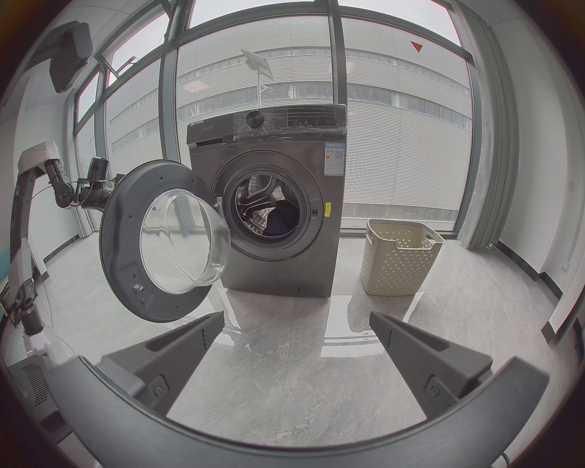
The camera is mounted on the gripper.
Operator: From this vantage point, how far off is the spot at x=267, y=171?
A: 26 cm
B: 53 cm
Robot: B: 53 cm
Operator: camera distance: the spot at x=299, y=266 less than the spot at x=276, y=142?
A: No
B: Yes
Robot: A: No
Operator: Pick the farther one: the spot at x=393, y=249 or the spot at x=228, y=150.
A: the spot at x=393, y=249
B: the spot at x=228, y=150
Robot: A: the spot at x=393, y=249
